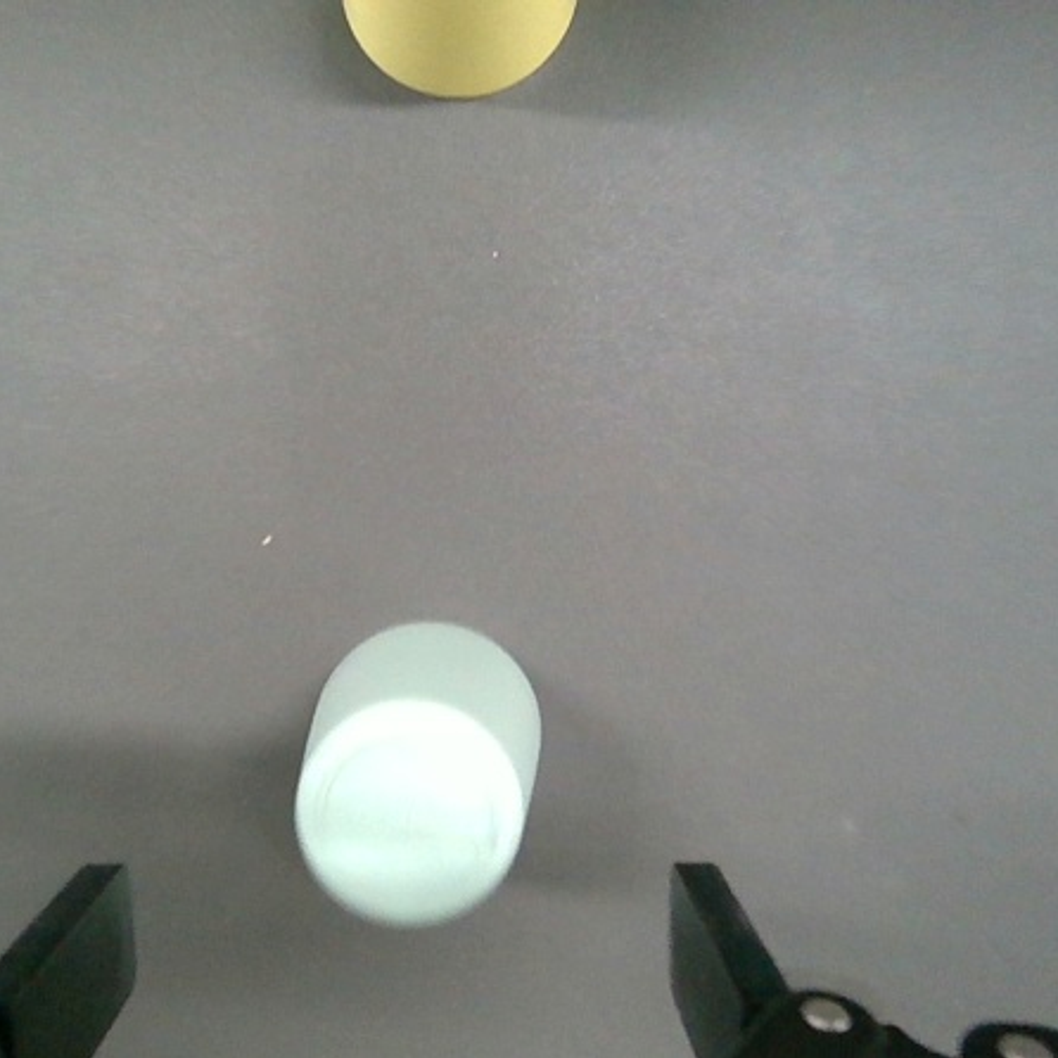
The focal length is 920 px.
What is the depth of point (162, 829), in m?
0.309
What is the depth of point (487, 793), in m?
0.217
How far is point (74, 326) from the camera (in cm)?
30.1
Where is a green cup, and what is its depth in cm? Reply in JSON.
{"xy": [413, 805], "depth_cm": 21.4}
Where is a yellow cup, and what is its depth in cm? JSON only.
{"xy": [463, 36], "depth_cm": 26.3}
